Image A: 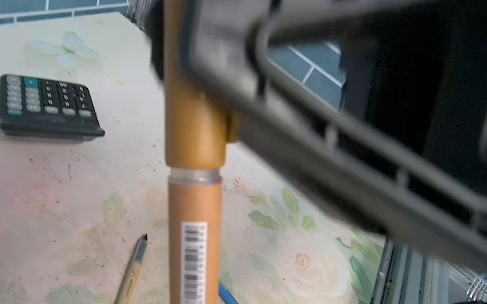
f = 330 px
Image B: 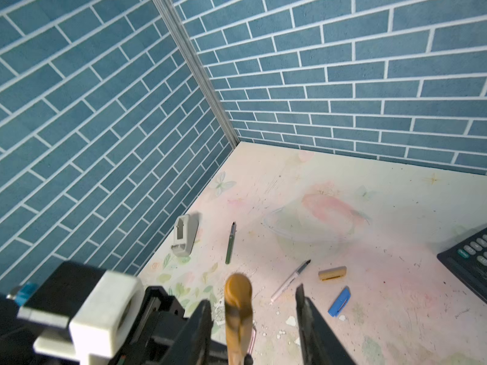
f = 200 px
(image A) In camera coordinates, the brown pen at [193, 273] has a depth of 2.7 in.
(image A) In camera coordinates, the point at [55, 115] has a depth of 16.1 in.
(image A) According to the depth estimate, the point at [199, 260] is 2.7 in from the camera.
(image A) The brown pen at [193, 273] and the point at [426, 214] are 1.9 in apart.
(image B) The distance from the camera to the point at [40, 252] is 20.7 in.
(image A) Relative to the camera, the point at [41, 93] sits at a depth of 16.9 in.
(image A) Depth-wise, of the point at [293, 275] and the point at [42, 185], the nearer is the point at [42, 185].
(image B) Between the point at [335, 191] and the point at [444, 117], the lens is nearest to the point at [444, 117].
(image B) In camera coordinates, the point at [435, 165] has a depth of 19.4 in.
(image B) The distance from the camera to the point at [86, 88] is 21.0 in.
